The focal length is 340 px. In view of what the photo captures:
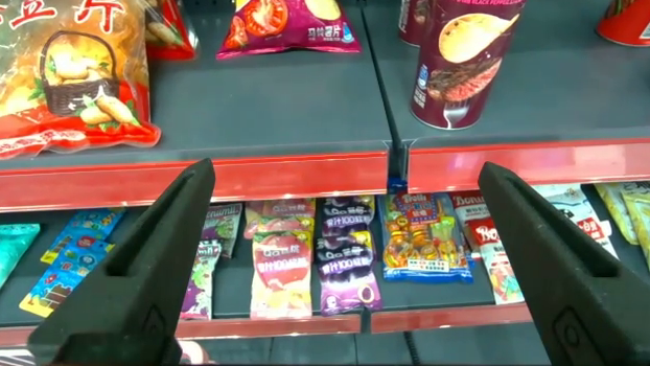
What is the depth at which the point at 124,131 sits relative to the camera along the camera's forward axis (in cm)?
30.0

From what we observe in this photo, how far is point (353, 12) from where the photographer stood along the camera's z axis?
0.464 metres

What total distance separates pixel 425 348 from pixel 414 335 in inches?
1.73

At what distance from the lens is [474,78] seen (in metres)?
0.260

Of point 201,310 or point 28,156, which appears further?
point 201,310

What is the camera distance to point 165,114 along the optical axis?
0.336m

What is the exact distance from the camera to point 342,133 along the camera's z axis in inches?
11.80

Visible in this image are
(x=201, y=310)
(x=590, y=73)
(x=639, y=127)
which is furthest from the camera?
(x=201, y=310)

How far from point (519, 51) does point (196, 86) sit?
355mm

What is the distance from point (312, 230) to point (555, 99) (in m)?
0.470

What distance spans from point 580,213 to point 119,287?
804mm

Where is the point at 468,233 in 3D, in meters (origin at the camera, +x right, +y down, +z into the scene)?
(0.285, 0.101, 0.670)

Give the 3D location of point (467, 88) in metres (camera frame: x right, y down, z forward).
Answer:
(0.112, -0.074, 0.267)

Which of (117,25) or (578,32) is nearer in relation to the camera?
(117,25)

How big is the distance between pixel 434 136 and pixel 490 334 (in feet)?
2.904

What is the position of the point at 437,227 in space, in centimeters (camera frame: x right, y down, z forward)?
(22.3, 8.8, 67.1)

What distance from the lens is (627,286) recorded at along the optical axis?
0.072 m

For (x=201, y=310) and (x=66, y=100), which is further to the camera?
(x=201, y=310)

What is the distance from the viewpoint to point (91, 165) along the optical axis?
0.297m

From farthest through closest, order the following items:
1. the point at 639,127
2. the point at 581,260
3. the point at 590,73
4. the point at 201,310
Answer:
the point at 201,310, the point at 590,73, the point at 639,127, the point at 581,260

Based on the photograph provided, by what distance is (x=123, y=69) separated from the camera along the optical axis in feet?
1.017

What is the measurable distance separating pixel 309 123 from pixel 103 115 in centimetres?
17.9

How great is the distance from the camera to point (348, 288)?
0.618 metres
